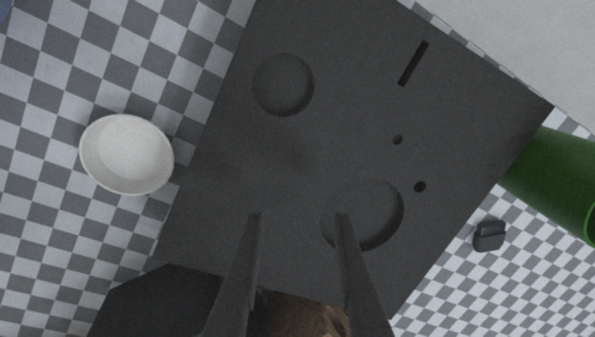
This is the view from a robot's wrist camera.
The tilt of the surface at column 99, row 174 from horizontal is 71°.
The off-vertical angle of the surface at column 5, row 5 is 6°.
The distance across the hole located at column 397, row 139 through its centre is 0.6 cm.
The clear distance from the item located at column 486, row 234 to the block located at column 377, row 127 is 5.4 cm.
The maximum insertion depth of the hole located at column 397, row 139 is 0.4 cm.
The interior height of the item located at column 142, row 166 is 1.1 cm.
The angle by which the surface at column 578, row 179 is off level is 90°.
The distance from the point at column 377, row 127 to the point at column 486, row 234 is 16.5 cm.
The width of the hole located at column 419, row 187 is 0.8 cm.
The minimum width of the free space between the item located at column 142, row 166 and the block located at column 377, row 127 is 0.7 cm.
